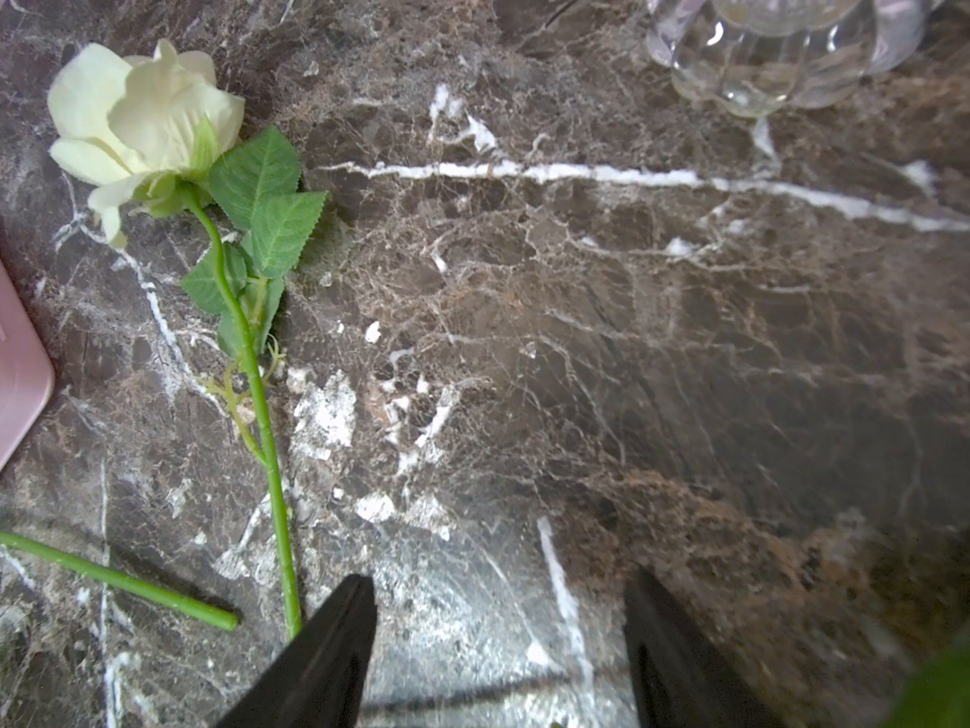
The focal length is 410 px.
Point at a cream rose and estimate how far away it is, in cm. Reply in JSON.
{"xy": [147, 122], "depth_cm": 18.0}
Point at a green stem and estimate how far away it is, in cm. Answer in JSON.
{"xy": [224, 620], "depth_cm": 17.5}
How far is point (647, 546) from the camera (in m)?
0.14
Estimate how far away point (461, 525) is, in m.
0.15
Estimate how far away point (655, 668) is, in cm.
7.9
